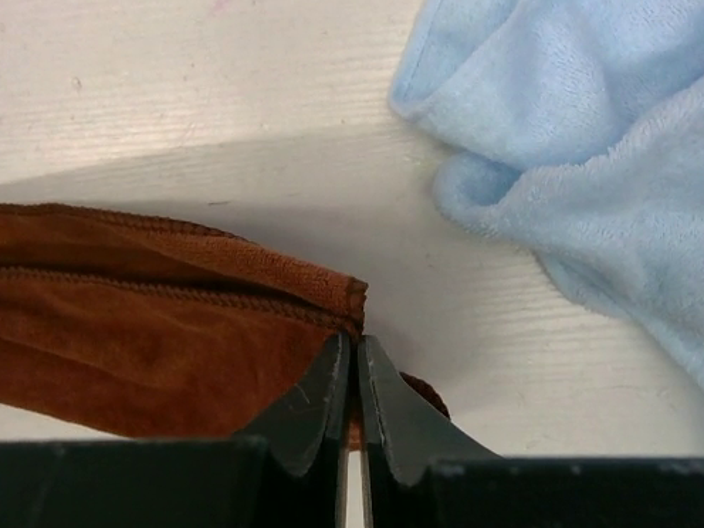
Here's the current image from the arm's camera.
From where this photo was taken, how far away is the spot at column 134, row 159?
Its depth is about 10.0 in.
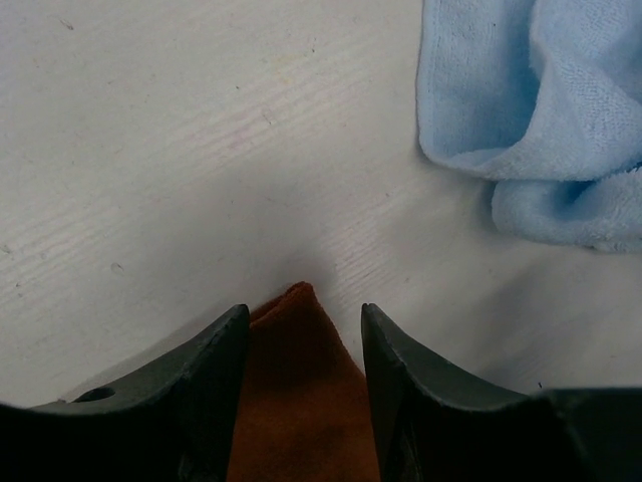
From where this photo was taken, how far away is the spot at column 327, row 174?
Its depth is about 6.9 in.
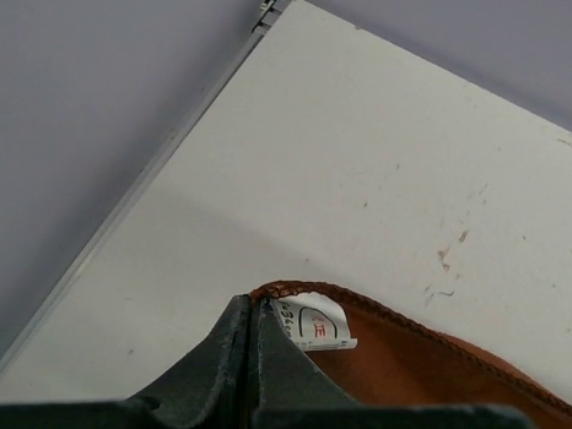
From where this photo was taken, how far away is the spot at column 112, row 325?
Its depth is about 16.8 in.
